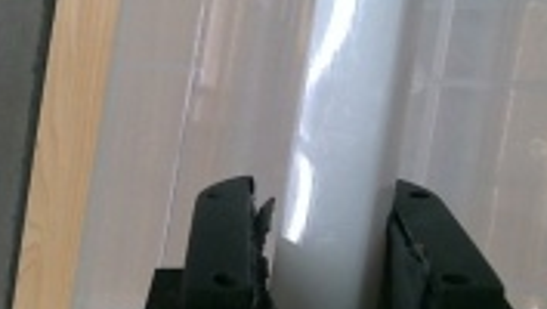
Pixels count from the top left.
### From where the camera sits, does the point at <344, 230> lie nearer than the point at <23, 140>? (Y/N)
Y.

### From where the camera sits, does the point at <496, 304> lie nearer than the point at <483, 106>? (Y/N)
Y.

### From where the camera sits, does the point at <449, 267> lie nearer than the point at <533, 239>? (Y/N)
Y.

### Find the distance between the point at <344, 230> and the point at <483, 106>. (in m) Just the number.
0.224

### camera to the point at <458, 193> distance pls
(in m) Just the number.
0.304

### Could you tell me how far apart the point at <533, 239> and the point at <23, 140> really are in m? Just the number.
1.341

